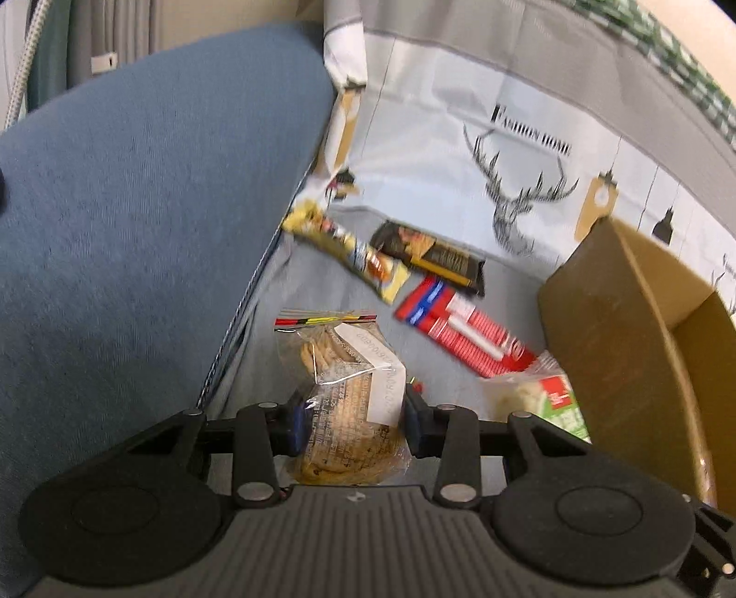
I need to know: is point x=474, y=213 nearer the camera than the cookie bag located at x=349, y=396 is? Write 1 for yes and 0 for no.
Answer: 0
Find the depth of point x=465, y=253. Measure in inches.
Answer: 13.7 inches
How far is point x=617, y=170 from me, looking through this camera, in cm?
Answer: 41.7 centimetres
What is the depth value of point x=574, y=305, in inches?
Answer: 11.6 inches
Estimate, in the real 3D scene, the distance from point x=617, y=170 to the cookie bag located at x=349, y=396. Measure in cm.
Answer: 55.7 centimetres
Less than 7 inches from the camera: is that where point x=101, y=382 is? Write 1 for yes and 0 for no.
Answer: 1
